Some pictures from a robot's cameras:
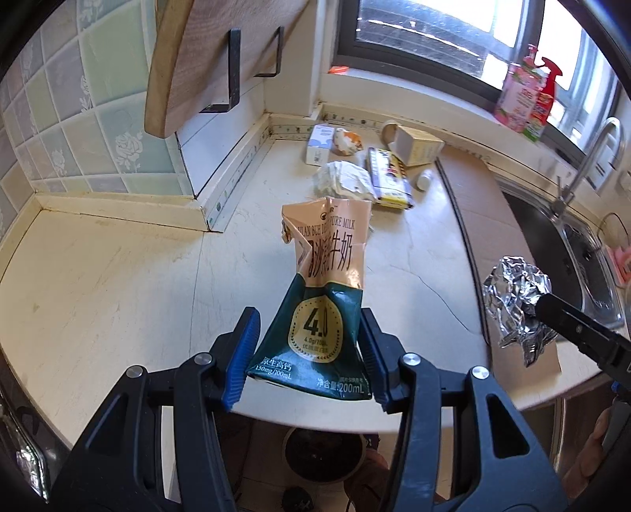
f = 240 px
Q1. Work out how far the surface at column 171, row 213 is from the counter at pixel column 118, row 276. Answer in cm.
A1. Approx. 10.7 cm.

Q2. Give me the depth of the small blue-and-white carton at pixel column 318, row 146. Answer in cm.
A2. Approx. 35.7 cm.

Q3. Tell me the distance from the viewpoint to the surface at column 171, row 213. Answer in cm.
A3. Approx. 26.3 cm.

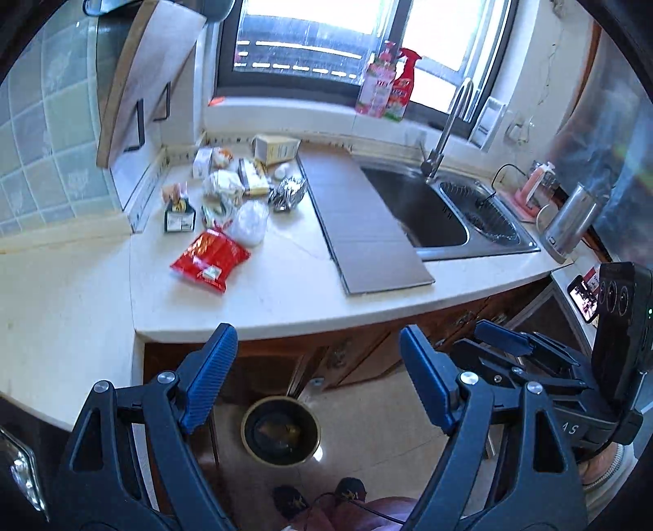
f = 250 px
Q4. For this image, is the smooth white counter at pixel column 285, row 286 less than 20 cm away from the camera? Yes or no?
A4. No.

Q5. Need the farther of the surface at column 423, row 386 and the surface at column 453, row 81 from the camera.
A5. The surface at column 453, row 81.

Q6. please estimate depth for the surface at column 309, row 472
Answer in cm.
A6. Approx. 71.0 cm.

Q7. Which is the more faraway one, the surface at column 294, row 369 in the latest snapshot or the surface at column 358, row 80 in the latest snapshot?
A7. The surface at column 358, row 80 in the latest snapshot.

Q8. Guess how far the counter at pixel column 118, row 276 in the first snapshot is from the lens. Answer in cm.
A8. Approx. 23.2 cm.

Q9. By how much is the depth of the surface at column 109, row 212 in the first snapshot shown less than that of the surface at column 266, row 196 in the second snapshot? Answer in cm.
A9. 20.4 cm.

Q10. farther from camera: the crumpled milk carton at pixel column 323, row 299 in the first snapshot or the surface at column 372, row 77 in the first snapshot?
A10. The surface at column 372, row 77 in the first snapshot.

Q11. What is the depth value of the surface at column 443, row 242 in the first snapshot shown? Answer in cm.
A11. Approx. 29.8 cm.

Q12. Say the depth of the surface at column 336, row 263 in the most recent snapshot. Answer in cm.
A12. Approx. 39.8 cm.

